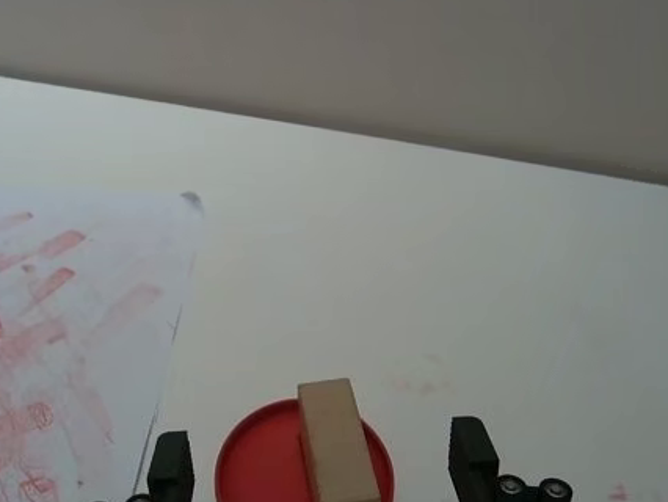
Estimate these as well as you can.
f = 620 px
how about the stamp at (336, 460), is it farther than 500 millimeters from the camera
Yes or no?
no

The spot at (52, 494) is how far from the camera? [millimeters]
approx. 211 millimeters

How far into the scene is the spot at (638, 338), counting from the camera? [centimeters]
approx. 29.2 centimeters

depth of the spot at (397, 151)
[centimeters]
approx. 38.1 centimeters

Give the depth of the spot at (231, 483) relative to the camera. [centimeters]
approx. 21.6 centimeters

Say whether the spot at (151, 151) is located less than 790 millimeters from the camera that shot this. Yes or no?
yes

